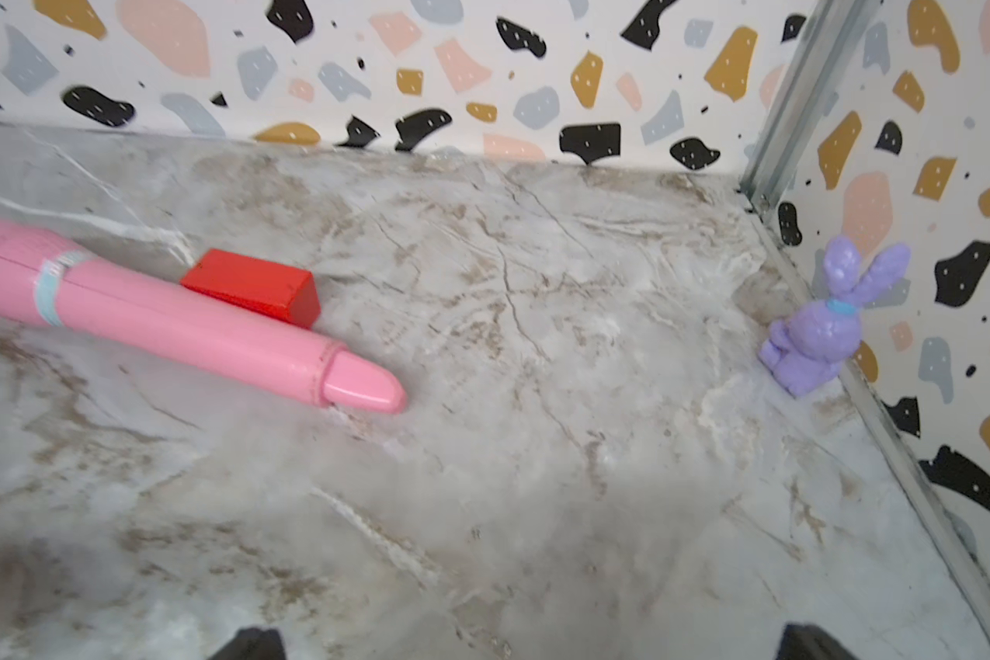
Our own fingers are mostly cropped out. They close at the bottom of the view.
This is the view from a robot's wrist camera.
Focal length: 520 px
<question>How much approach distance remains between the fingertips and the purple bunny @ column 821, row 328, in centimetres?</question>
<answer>19.0</answer>
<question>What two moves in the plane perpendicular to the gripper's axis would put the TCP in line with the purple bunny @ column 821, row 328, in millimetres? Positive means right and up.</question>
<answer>(149, -22)</answer>
